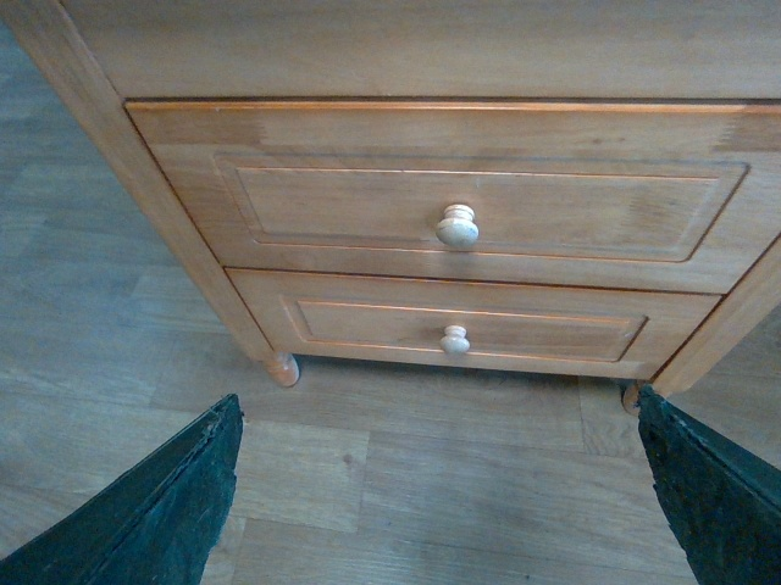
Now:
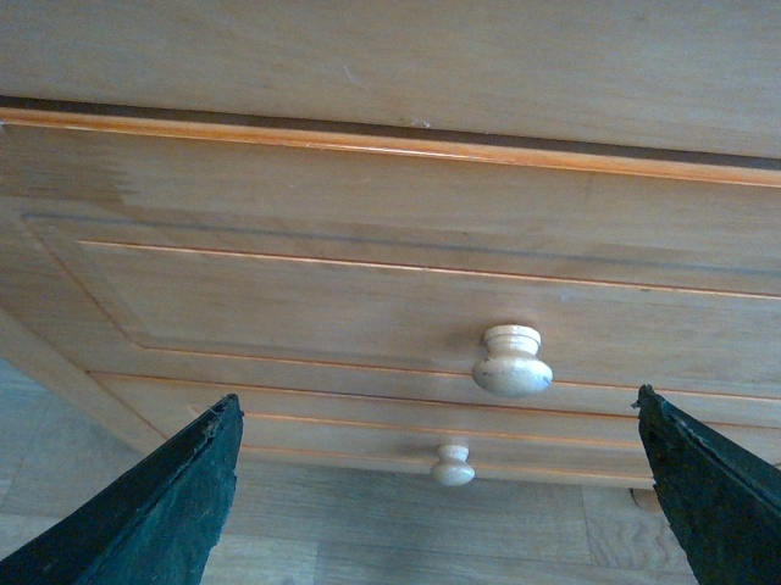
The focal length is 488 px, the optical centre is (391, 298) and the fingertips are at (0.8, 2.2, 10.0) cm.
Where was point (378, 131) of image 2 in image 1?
[369, 98]
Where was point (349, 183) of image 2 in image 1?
[359, 124]
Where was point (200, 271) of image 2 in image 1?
[294, 181]
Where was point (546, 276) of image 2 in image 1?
[464, 170]
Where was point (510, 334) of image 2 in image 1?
[455, 209]
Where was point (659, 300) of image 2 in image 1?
[528, 182]
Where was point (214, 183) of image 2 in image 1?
[301, 129]
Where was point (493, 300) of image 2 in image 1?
[442, 188]
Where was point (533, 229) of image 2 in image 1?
[448, 142]
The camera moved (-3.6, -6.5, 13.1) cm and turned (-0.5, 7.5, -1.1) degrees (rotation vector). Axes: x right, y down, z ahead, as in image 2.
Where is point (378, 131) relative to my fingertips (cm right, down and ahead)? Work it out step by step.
In image 1: (369, 98)
Lens distortion: small
Corrected for the turn = (369, 98) rotated by (0.5, -7.5, 1.1) degrees = (308, 89)
Disparity in x = 308 - 378 = -70 px
Pixels from centre = 308 - 391 = -83 px
Depth = (focal length * move right - pixels from centre * move ahead) / disparity = (488 * (-3.6) - (-83) * 13.1) / (-70) = (-1756.8 - (-1087.3)) / (-70) = -669.5 / (-70) = 9.6 cm
Right of the camera = (x - centre x) * depth / focal length = (378 - 391) * 9.6 / 488 = -0.3 cm
Down from the camera = (y - centre y) * depth / focal length = (131 - 298) * 9.6 / 488 = -3.3 cm
From the fingertips = (right, down, depth) - fingertips = (-0.3, -3.3, 9.6) - (0.8, 2.2, 10.0) = (-1.1, -5.5, -0.4) cm
Between the fingers? no
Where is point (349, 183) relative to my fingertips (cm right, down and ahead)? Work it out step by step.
In image 1: (359, 124)
Lens distortion: small
Corrected for the turn = (359, 124) rotated by (0.5, -7.5, 1.1) degrees = (297, 115)
Disparity in y = 115 - 183 = -68 px
Pixels from centre = 115 - 298 = -183 px
Depth = (focal length * move down - pixels from centre * move ahead) / disparity = (488 * (-6.5) - (-183) * 13.1) / (-68) = (-3172 - (-2397.3)) / (-68) = -774.7 / (-68) = 11.4 cm
Right of the camera = (x - centre x) * depth / focal length = (349 - 391) * 11.4 / 488 = -1.0 cm
Down from the camera = (y - centre y) * depth / focal length = (183 - 298) * 11.4 / 488 = -2.7 cm
From the fingertips = (right, down, depth) - fingertips = (-1.0, -2.7, 11.4) - (0.8, 2.2, 10.0) = (-1.8, -4.9, 1.4) cm
Between the fingers? no
